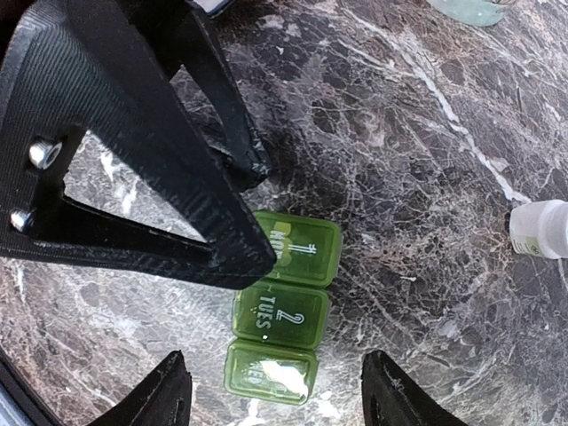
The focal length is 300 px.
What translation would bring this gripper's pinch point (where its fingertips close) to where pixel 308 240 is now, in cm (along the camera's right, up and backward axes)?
(1.3, 4.1, -3.1)

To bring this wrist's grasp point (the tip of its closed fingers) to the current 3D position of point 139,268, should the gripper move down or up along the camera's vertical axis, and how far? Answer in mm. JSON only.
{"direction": "up", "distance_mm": 37}

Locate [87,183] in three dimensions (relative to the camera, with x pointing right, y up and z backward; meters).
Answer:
(-0.119, 0.019, -0.166)

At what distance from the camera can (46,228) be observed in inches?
2.47

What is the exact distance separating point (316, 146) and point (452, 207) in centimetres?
7.9

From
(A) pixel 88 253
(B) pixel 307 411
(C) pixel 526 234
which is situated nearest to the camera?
(A) pixel 88 253

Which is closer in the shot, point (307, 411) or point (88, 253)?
point (88, 253)

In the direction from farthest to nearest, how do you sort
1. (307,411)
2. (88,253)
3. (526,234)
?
(307,411) > (526,234) > (88,253)

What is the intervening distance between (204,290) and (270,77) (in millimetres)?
120

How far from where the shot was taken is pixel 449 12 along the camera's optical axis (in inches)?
5.50

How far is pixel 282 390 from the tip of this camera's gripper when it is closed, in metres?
0.040

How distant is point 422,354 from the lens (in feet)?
0.458

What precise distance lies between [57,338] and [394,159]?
247 mm

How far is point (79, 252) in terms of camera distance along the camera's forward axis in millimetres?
66

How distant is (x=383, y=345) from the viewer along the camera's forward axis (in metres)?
0.143

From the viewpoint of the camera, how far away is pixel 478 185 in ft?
0.459

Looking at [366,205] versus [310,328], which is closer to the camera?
[310,328]

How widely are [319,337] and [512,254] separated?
12.0 cm

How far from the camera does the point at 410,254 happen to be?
0.470 ft

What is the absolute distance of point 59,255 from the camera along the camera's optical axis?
64 millimetres

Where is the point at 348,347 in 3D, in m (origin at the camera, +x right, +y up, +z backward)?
(0.038, -0.069, -0.145)

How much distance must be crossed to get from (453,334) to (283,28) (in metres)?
0.198

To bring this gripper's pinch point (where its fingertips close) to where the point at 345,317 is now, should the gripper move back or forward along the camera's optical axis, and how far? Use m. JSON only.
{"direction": "forward", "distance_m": 0.052}

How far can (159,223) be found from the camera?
0.522ft

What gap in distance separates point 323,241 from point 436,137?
0.087m

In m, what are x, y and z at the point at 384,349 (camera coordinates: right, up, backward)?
(0.057, -0.071, -0.142)

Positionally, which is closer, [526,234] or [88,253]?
[88,253]
